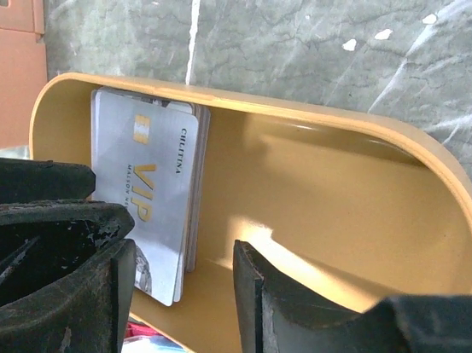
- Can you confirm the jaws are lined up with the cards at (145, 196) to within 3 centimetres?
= Yep
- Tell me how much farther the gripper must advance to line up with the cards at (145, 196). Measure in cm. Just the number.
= 2.3
